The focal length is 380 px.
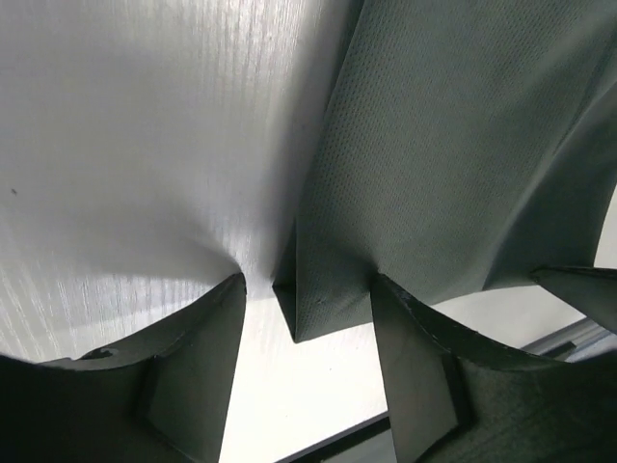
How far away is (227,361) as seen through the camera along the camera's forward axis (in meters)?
0.120

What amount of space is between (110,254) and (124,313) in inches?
1.06

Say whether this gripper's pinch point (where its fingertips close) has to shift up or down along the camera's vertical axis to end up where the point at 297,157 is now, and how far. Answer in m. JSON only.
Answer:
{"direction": "up", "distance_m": 0.045}

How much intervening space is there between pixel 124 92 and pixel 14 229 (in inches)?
1.89

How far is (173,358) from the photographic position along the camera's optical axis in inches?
2.95

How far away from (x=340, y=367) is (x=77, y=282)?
0.531 ft

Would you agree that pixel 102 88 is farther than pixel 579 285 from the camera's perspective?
No

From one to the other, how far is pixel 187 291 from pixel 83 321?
0.116 feet

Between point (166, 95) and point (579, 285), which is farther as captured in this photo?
point (579, 285)

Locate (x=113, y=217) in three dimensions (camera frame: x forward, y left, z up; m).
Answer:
(0.112, 0.059, 0.007)

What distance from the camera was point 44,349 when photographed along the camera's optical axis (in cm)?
12.8

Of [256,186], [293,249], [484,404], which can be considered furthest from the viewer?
[293,249]

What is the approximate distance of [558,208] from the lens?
0.685ft

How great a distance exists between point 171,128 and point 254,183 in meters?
0.033

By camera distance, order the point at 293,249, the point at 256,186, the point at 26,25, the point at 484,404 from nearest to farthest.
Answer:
1. the point at 484,404
2. the point at 26,25
3. the point at 256,186
4. the point at 293,249

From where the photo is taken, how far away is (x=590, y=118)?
0.569 ft

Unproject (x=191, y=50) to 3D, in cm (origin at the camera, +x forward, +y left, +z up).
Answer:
(9.6, 3.0, 4.8)

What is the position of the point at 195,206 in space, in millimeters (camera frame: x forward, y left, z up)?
(123, 37, 11)

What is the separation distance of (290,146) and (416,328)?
0.232 ft

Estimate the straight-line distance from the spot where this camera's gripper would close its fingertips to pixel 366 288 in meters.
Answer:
0.029

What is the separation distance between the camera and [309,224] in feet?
0.444

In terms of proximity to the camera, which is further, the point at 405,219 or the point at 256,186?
the point at 405,219

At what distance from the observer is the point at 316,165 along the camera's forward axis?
0.127m

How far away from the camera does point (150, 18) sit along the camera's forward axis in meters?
0.088

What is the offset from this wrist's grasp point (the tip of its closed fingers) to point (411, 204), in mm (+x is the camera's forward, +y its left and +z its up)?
(4, -43, 32)

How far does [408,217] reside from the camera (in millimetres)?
157

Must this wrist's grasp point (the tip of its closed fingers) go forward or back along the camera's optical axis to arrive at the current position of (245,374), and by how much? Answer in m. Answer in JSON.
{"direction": "forward", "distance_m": 0.042}
